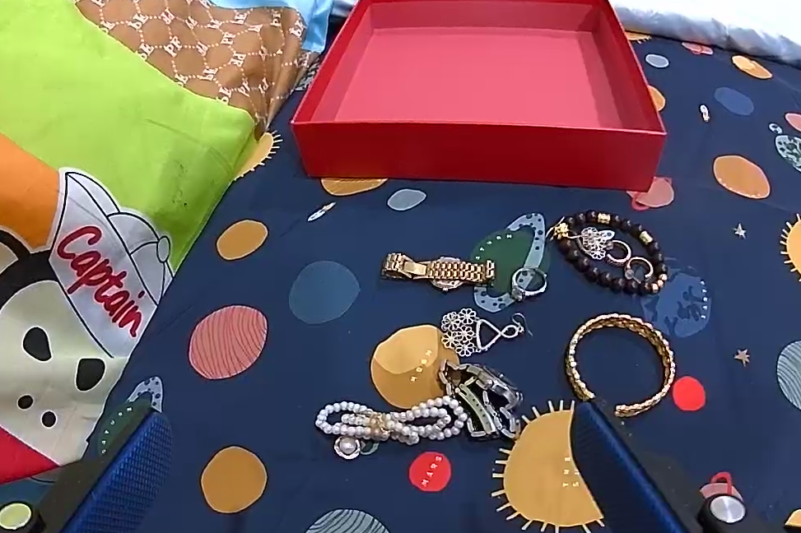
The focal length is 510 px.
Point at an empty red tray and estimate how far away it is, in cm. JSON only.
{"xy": [481, 154], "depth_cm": 30.7}
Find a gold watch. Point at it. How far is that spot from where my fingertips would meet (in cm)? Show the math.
Where the fingertips would meet: at (366, 393), depth ≈ 13.1 cm
Gold watch: at (438, 269), depth ≈ 28.4 cm
Ahead = object depth - fingertip depth = 28.4 - 13.1 = 15.3 cm
Right of the fingertips ≈ 4.0 cm
Down from the fingertips ≈ -3.0 cm
Distance = √(ahead² + right² + down²) = √(15.3² + 4.0² + (-3.0)²) = 16.1 cm
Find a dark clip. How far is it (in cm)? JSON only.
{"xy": [487, 397], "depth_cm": 22.9}
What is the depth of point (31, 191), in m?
0.227
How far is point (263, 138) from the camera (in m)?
0.403
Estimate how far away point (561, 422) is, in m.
0.223
